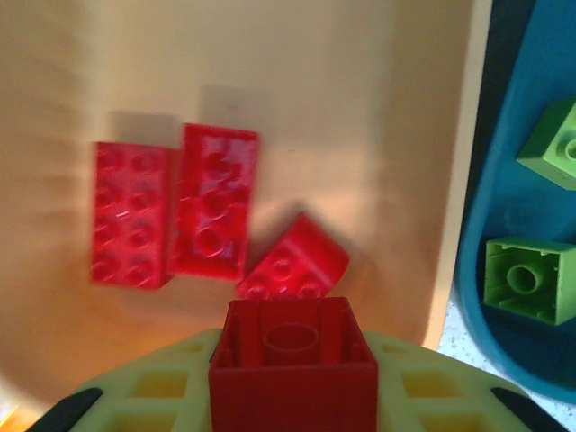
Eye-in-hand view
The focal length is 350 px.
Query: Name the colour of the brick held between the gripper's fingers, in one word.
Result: Red
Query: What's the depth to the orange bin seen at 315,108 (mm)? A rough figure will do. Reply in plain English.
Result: Approximately 166 mm.
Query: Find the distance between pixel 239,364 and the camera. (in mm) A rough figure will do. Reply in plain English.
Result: 74 mm or so.
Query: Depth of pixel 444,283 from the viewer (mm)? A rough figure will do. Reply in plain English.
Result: About 114 mm.
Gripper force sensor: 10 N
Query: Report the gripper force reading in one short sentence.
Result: The gripper force sensor reads 10 N.
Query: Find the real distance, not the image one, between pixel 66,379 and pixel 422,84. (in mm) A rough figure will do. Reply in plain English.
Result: About 174 mm.
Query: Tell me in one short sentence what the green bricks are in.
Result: The green bricks are in the blue container.
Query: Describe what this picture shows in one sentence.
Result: A gripper with yellow fingers holds a red toy brick over a pale orange container with more red bricks in it, beside a blue container with green bricks.
